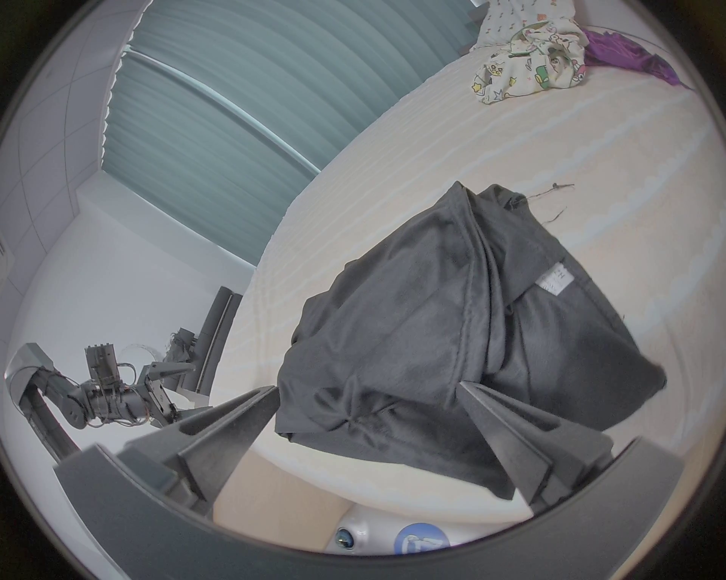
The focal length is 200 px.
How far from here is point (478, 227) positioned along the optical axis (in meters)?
0.12

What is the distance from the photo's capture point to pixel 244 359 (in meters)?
0.47

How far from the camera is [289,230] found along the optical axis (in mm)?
843

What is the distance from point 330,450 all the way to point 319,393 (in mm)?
55

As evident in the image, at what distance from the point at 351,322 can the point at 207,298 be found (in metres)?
2.56

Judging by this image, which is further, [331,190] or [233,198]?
[233,198]

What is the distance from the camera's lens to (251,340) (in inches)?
19.30

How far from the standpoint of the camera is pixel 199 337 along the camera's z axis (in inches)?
64.32

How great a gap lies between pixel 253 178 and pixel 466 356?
2034 mm

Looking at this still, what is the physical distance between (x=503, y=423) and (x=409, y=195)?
290 mm

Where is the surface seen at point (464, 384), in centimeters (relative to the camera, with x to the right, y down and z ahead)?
(4.9, 4.5, 8.3)

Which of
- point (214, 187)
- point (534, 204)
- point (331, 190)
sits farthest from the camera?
point (214, 187)

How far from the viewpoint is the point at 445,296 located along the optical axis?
11.4 cm

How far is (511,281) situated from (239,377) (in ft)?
1.94

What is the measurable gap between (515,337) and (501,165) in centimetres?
19.8

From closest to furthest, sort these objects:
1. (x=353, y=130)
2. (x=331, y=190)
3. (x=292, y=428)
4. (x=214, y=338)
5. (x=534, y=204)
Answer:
(x=534, y=204) < (x=292, y=428) < (x=331, y=190) < (x=353, y=130) < (x=214, y=338)

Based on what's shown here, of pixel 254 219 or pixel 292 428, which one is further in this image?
pixel 254 219

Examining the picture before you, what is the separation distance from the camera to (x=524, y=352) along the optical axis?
0.09m

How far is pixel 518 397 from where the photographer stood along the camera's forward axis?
0.253 ft

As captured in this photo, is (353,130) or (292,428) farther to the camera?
(353,130)

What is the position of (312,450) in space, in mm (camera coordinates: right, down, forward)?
(-54, 171, 171)

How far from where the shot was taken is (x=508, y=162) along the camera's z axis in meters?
0.16

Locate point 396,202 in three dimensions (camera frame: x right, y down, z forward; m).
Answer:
(0.053, -0.136, 0.287)
